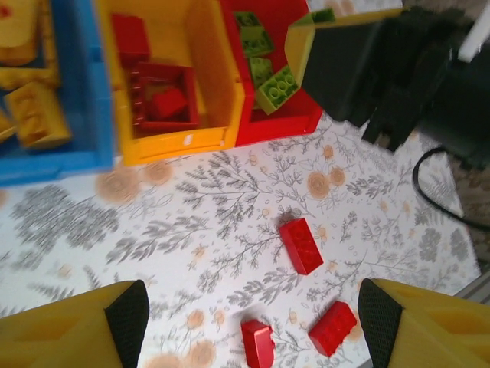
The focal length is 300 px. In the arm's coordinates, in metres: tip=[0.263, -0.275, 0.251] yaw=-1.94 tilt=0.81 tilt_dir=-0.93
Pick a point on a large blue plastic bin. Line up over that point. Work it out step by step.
Large blue plastic bin: pixel (97, 132)
Where the gripper would land: (137, 264)
Gap right in the picture ≈ -0.046 m
Gap up in the picture ≈ 0.100 m
Picture right, in the arm's axes = (cos(yaw), sin(yaw)) = (cos(-1.94), sin(-1.94)) = (-0.361, -0.933)
Picture up, in the arm's axes = (-sin(yaw), cos(yaw)) = (0.933, -0.361)
Move = gap right × picture right + gap up × picture up = -0.046 × (-0.361, -0.933) + 0.100 × (0.933, -0.361) = (0.110, 0.007) m
Goal = tip + move = (0.263, -0.275) + (0.110, 0.007) = (0.373, -0.268) m
Length of the move = √(0.110² + 0.007²) = 0.110 m
Lined up to begin with (within 0.02 m)? 0.110 ≥ 0.02, so no
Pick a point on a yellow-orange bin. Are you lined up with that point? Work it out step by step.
Yellow-orange bin: pixel (186, 31)
Where the gripper would land: (137, 264)
Gap right in the picture ≈ 0.038 m
Gap up in the picture ≈ 0.268 m
Picture right, in the arm's axes = (cos(yaw), sin(yaw)) = (cos(-1.94), sin(-1.94)) = (-0.361, -0.933)
Picture up, in the arm's axes = (-sin(yaw), cos(yaw)) = (0.933, -0.361)
Move = gap right × picture right + gap up × picture up = 0.038 × (-0.361, -0.933) + 0.268 × (0.933, -0.361) = (0.236, -0.132) m
Goal = tip + move = (0.263, -0.275) + (0.236, -0.132) = (0.499, -0.407) m
Length of the move = √(0.236² + (-0.132)²) = 0.270 m
Lined up (within 0.02 m)? 0.270 ≥ 0.02, so no
